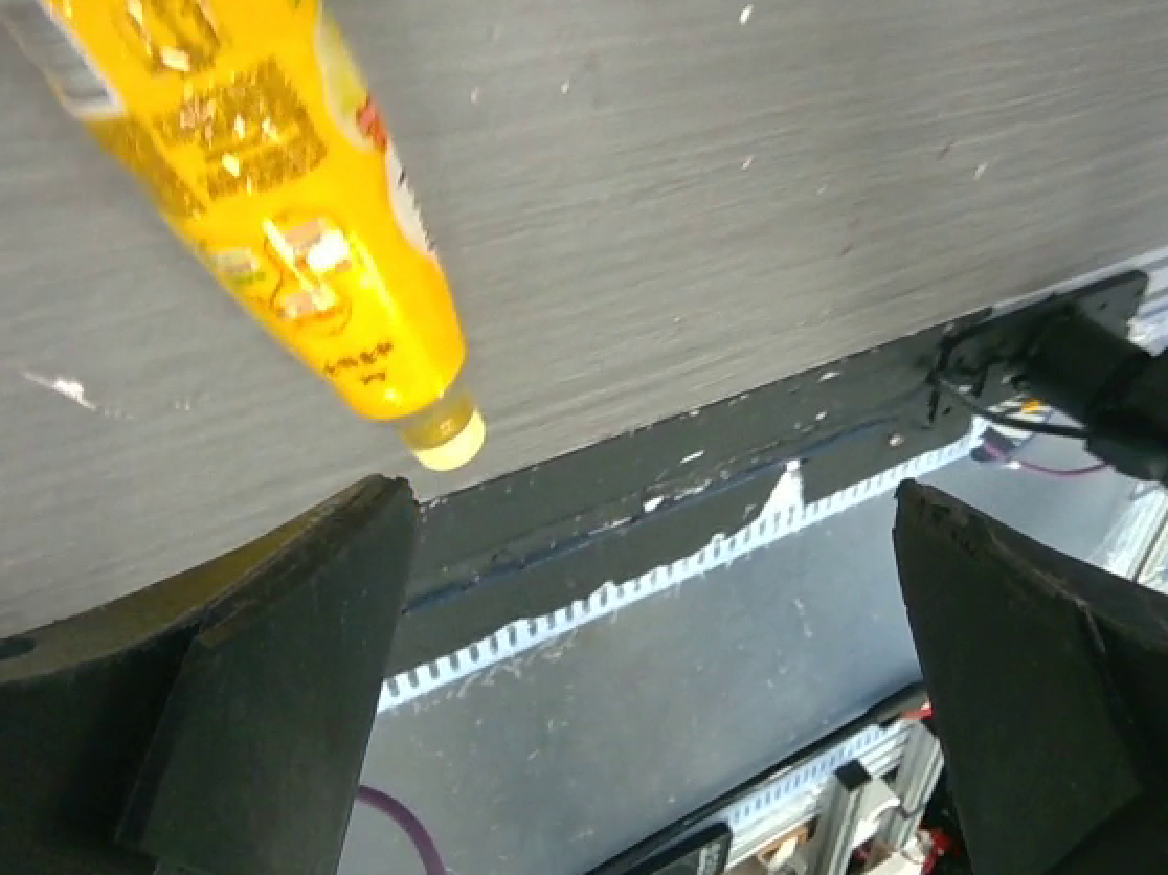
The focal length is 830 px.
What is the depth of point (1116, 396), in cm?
49.8
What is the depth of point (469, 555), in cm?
40.3
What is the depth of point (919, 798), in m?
0.901
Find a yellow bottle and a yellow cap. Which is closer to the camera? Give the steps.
Yellow bottle: at (164, 3), depth ~ 17.6 cm
Yellow cap: at (444, 457), depth ~ 31.8 cm
Depths: 17.6 < 31.8
Answer: yellow bottle
